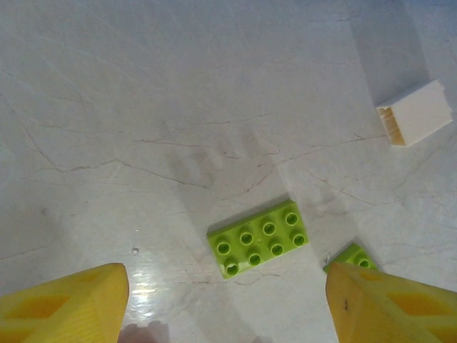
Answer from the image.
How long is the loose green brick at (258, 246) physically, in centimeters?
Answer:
Best guess, 6.4 centimeters.
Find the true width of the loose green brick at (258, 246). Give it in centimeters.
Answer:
Probably around 3.3 centimeters.
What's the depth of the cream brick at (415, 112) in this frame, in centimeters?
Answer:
Maybe 18.4 centimeters.
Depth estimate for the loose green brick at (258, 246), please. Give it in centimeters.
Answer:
Depth: 18.7 centimeters.
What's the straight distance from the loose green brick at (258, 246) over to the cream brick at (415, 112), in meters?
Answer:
0.137 meters or so.
